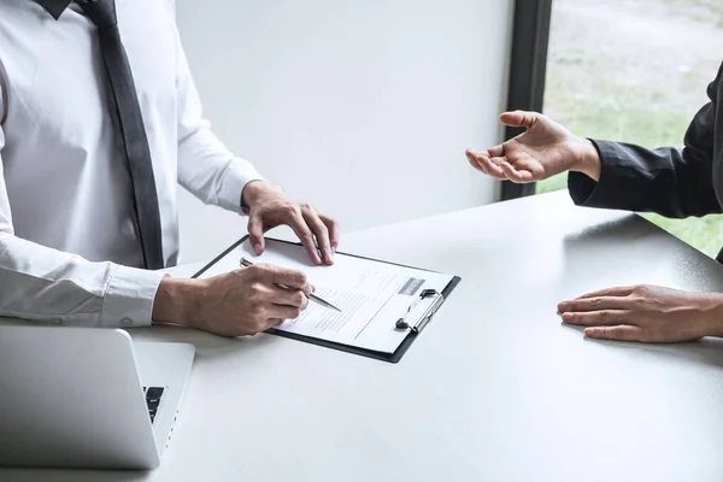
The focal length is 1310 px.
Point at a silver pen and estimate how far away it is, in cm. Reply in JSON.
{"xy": [310, 295], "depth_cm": 145.7}
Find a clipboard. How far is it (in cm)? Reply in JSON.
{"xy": [351, 348], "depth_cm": 137.4}
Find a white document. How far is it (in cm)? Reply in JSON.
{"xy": [350, 293], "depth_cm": 147.5}
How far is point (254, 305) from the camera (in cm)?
137.8
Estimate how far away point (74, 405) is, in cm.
118.8
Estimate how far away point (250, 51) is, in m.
2.179
